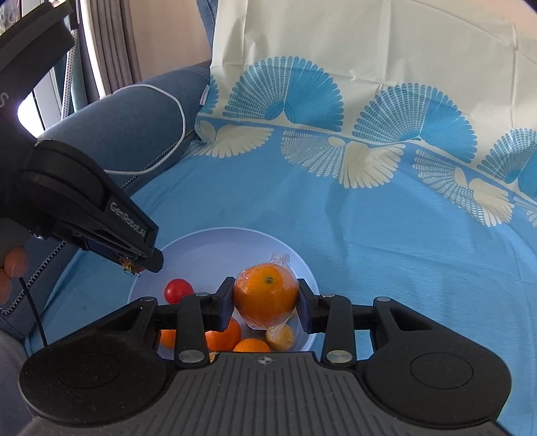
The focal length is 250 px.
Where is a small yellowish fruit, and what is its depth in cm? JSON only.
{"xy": [280, 337], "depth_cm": 19.5}
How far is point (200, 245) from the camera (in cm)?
28.6
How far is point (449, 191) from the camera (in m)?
0.363
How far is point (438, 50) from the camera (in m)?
0.312
